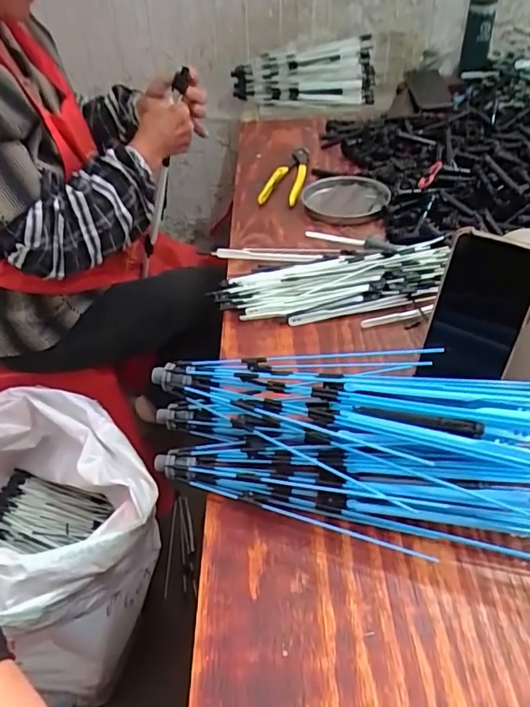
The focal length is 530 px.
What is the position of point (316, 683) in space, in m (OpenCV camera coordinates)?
(0.033, 0.212, 0.339)

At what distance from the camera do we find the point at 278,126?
106.7cm

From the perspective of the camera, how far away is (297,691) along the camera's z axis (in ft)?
1.098

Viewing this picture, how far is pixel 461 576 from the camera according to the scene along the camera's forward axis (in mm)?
387

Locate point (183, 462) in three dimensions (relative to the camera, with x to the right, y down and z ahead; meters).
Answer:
(-0.068, 0.090, 0.436)

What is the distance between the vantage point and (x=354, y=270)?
60.9 cm

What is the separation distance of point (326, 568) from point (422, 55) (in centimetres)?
137.3

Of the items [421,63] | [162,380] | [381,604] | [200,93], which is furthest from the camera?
[421,63]

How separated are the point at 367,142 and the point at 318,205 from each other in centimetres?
21.8

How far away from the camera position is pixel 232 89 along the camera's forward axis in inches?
45.81

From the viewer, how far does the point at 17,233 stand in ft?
2.261

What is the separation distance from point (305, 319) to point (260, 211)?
0.281 meters

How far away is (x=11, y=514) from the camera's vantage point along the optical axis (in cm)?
95.1

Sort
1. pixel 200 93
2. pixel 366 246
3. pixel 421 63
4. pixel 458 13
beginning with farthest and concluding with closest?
pixel 421 63, pixel 458 13, pixel 200 93, pixel 366 246

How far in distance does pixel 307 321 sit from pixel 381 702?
37.5cm

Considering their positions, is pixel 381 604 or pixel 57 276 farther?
pixel 57 276

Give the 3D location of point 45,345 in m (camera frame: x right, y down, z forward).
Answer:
(-0.352, -0.013, 0.849)

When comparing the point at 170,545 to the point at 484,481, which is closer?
the point at 484,481

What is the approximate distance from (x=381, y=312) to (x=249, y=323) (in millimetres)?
152

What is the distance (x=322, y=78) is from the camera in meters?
1.245

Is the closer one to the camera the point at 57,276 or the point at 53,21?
the point at 57,276

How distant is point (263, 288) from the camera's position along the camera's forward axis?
24.09 inches

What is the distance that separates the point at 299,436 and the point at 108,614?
579 mm
